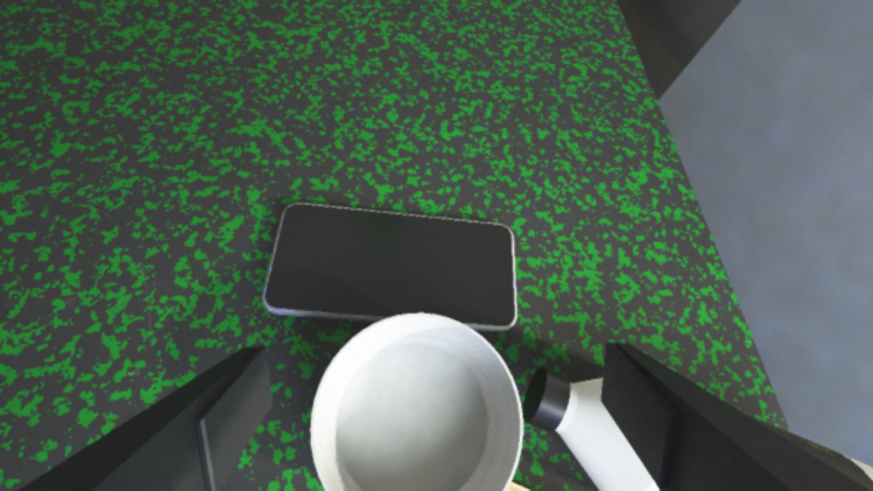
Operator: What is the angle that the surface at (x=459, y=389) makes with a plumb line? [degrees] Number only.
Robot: 90
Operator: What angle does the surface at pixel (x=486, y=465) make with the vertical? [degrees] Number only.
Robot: 12
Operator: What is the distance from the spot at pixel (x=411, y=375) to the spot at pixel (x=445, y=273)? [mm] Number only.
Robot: 68
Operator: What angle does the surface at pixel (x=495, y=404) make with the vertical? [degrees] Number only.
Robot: 11
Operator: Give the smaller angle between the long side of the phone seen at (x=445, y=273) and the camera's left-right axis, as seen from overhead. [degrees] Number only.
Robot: 3
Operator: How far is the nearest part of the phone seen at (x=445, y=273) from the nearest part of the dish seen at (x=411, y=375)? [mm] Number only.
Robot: 10
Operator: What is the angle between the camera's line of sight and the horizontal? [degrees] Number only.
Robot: 64
